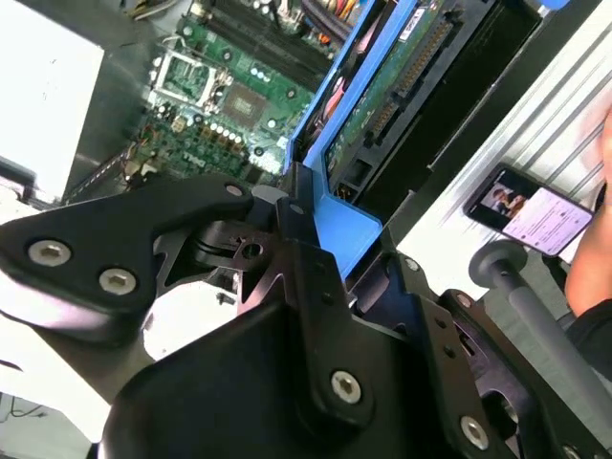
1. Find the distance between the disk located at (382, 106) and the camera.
Roughly 5 inches from the viewpoint.
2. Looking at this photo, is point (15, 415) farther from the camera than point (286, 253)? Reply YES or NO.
YES
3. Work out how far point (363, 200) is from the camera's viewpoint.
Maybe 5 inches.
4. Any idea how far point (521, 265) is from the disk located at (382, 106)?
It's about 20 inches.
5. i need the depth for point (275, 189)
I'd estimate 5 inches.
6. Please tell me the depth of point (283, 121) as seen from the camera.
Point (283, 121) sits about 17 inches away.
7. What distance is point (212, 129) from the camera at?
I'd say 16 inches.
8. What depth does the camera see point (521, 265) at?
Somewhere near 21 inches.
